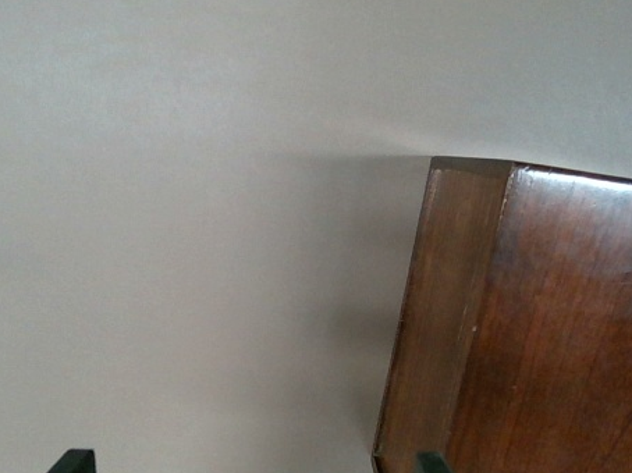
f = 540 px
Would the wooden box at (575, 381) be farther from the viewpoint than point (141, 450)?
Answer: no
Between point (117, 221) and point (425, 359), what's closest to the camera?
Answer: point (425, 359)
Point (428, 142) — depth? Give it in centimeters.
Answer: approx. 56.3 cm
i need the depth for point (544, 4)
Give it in centimeters.
Answer: approx. 54.6 cm
What's the camera's distance to point (329, 380)? Give it in centimeters.
Answer: approx. 59.9 cm
What's the depth of point (412, 270) in this frame? Give it in centimeters.
Answer: approx. 57.3 cm
